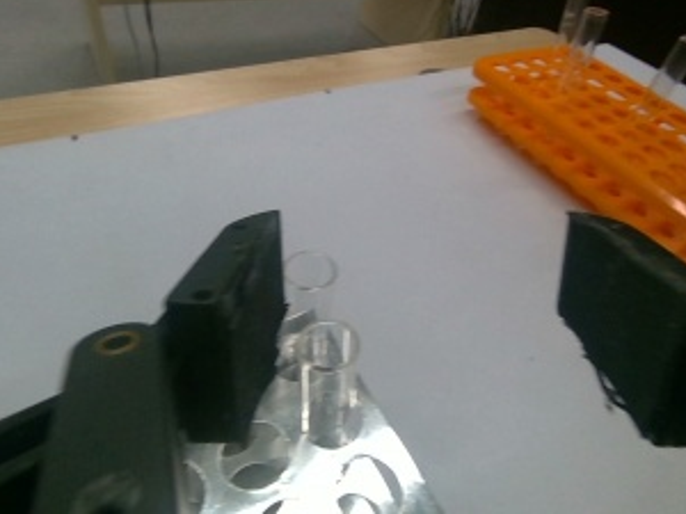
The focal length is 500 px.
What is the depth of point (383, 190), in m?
0.34
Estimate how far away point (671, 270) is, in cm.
7.7
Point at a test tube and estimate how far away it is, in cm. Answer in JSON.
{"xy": [328, 348], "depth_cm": 16.3}
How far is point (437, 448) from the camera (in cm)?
21.7
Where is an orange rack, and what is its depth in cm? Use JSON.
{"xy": [664, 174], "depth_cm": 32.0}
